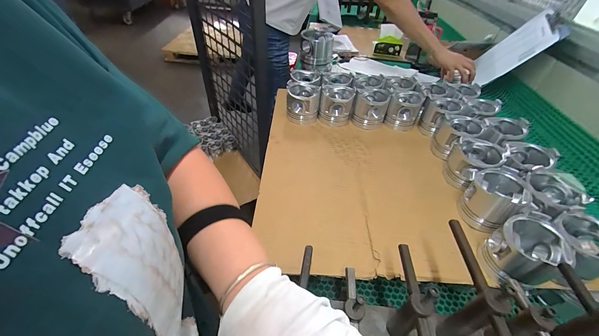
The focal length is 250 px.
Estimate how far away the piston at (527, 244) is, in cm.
37.8
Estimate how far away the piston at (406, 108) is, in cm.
67.6
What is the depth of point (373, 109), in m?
0.636
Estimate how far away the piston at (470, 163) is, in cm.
52.6
